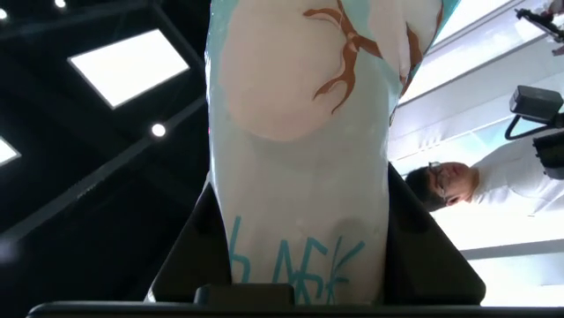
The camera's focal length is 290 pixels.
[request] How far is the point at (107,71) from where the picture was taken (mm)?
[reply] 2239 millimeters.
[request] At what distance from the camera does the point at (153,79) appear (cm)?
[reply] 248.9 centimeters.
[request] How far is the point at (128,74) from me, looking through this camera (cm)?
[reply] 234.0 centimeters.
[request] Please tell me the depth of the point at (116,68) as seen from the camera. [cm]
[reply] 228.7 centimeters.
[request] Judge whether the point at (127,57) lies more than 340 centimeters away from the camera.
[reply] No.
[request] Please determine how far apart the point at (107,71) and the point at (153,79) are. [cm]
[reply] 35.4 centimeters.
